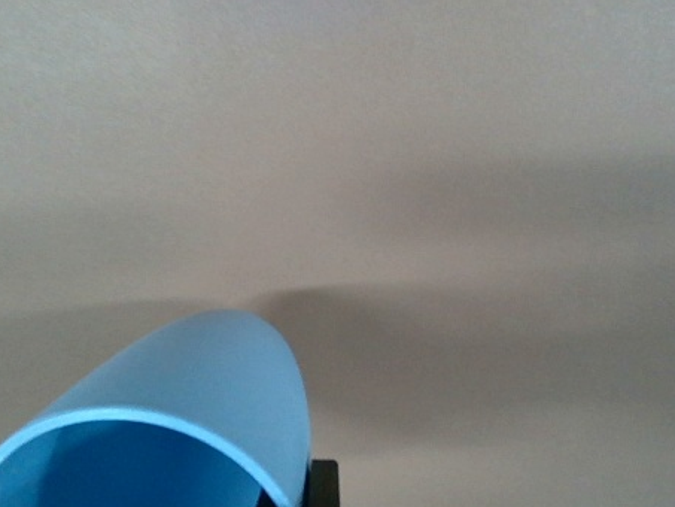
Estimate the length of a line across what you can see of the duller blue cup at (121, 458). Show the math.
Real size ≈ 6.8 cm
Endpoints: (0, 445), (305, 480)
Size in the image = √((305 - 0)² + (480 - 445)²) = 307 px
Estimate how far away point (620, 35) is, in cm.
22.5
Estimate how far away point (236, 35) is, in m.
0.228
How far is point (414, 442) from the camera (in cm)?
28.7
